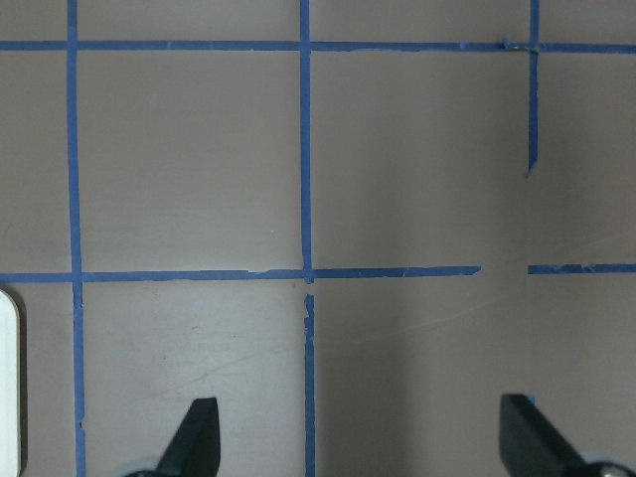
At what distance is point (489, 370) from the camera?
49.7 centimetres

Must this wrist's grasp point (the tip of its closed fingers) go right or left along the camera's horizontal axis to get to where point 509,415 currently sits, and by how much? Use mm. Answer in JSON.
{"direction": "right", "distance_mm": 44}

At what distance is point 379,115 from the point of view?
48.6 cm

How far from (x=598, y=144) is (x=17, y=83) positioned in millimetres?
614

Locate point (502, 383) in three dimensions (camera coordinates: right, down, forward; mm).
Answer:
(196, 154, 498)

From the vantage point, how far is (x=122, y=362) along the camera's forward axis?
0.483m

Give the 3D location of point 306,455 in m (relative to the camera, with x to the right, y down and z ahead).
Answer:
(-0.015, 0.230, 0.492)

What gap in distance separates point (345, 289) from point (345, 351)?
6.6cm

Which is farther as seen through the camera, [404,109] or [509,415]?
[404,109]

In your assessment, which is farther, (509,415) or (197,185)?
(197,185)

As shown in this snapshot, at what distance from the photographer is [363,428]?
1.620 feet

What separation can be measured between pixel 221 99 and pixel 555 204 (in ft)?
1.219

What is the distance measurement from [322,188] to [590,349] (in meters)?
0.340

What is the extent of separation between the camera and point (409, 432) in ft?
1.626

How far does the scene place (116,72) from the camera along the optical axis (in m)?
0.475

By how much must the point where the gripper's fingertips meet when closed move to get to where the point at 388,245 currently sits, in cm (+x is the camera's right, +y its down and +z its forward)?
(5.9, -5.1, 33.0)

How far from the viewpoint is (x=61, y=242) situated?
477 mm

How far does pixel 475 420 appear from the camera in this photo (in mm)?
498

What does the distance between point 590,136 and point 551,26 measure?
0.125m

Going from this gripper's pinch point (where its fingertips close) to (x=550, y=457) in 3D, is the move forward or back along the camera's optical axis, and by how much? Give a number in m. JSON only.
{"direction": "back", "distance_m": 0.048}

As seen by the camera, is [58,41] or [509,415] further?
[58,41]

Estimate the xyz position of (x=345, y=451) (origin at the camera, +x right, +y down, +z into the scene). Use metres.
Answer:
(0.026, 0.226, 0.494)

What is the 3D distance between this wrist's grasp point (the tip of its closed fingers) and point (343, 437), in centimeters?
36.7

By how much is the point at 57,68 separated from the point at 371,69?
32.4 centimetres

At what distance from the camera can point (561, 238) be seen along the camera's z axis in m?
0.497
